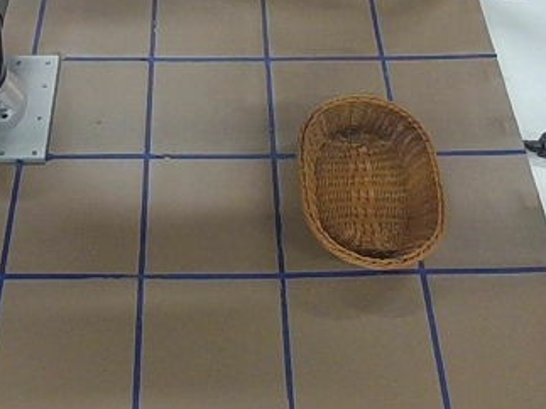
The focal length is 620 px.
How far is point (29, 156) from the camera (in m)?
1.179
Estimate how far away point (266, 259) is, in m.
1.078
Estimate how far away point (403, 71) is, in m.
1.279
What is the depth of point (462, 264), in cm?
106.7
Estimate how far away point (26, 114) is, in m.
1.213
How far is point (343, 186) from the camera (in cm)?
112.7
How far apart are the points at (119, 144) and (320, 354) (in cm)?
53.2
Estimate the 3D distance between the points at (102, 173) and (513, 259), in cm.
74.3
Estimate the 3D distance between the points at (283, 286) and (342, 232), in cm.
14.2
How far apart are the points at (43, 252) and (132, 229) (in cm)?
16.0
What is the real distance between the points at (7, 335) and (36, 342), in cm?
5.0
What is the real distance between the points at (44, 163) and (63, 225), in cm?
14.0
